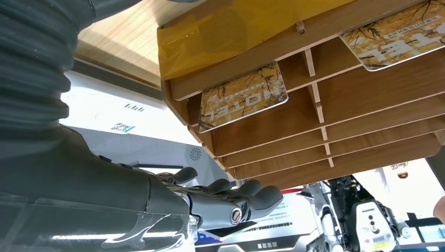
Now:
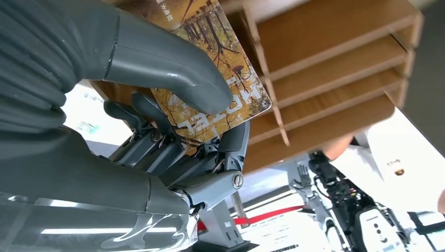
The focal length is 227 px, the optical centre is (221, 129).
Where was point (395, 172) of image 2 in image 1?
[399, 175]
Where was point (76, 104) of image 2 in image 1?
[118, 111]
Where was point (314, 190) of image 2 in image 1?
hidden
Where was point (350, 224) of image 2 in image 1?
[346, 213]
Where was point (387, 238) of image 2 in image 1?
[379, 230]
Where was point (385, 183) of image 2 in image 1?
[388, 184]
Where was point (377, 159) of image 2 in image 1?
hidden
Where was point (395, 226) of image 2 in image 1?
[388, 218]
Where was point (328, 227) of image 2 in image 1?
[324, 213]
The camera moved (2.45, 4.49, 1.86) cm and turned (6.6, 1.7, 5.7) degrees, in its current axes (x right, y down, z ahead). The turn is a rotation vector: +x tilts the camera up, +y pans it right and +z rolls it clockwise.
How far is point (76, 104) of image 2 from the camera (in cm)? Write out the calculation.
Same point in image 1: (118, 111)
Lens distortion: small
Corrected for the turn = (118, 111) rotated by (-6.6, -1.7, -5.7) degrees = (110, 148)
Disparity in y = 148 - 104 = 44 px
Pixels from centre = 148 - 129 = 19 px
Depth = (focal length * move down - pixels from centre * move ahead) / disparity = (227 * 4.49 - 19 * 1.86) / 44 = (1019.23 - 35.34) / 44 = 983.89 / 44 = 22.4 cm
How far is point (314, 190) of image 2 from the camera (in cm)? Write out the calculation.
Same point in image 1: hidden, so can't triangulate
Depth by eye: about 186.7 cm
